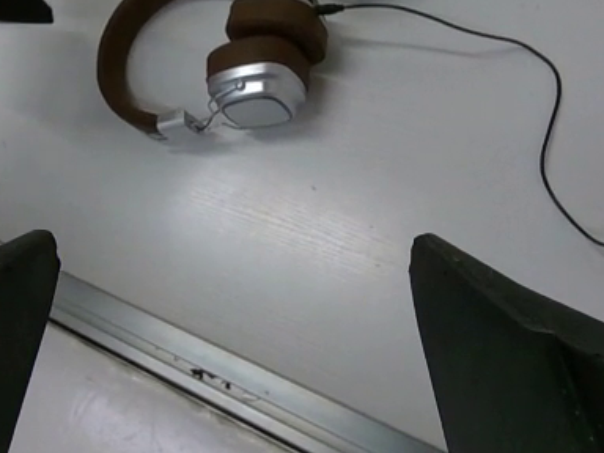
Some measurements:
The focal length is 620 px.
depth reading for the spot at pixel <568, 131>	0.434 m.
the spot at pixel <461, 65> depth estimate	0.462 m.
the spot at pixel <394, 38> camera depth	0.480 m.
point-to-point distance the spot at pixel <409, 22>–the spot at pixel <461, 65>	0.055 m.
